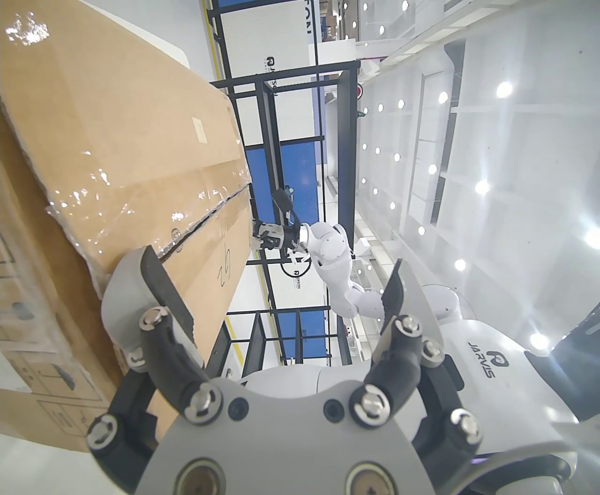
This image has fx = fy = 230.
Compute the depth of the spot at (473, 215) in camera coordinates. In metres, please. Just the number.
3.988
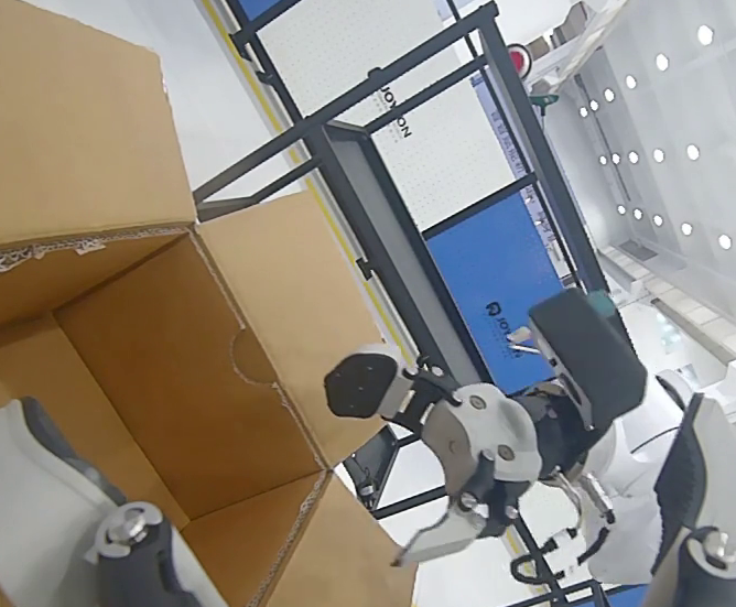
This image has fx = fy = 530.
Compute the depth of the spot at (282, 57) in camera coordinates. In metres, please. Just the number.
3.056
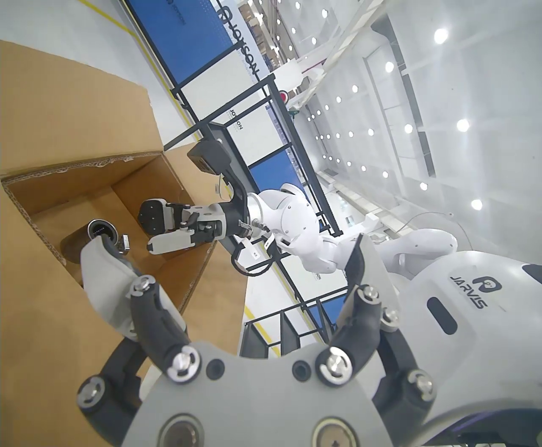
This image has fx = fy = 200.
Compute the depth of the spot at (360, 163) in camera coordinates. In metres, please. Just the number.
6.347
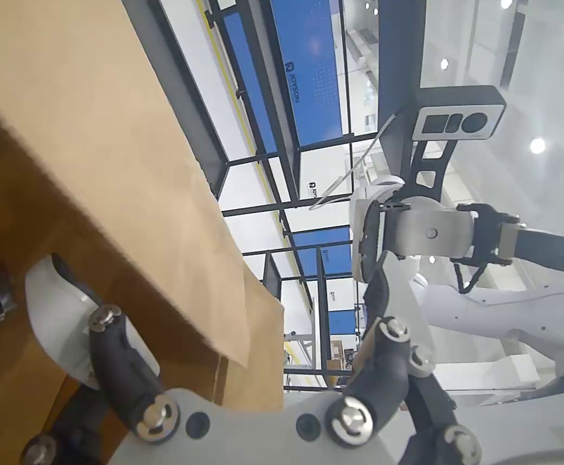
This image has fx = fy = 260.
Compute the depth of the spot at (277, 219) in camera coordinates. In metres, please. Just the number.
3.606
